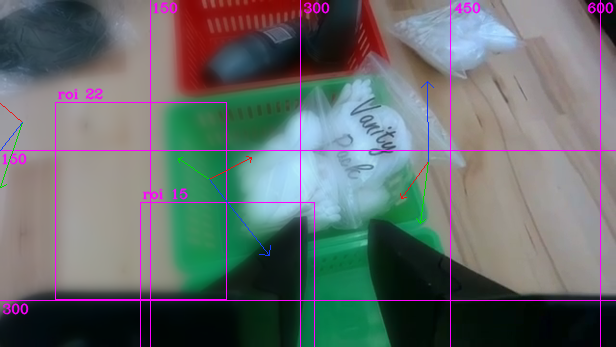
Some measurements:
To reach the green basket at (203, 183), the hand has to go left.
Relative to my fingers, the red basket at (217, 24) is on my left.
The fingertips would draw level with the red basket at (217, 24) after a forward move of 22 cm.
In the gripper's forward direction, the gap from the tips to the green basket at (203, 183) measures 12 cm.
